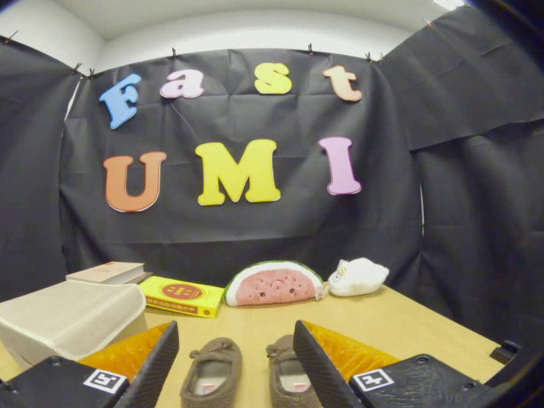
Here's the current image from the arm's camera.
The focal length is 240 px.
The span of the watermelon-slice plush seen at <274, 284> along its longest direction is eleven inches.
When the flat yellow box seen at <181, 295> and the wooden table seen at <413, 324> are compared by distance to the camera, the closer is the wooden table.
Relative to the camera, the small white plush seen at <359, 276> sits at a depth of twenty-five inches.
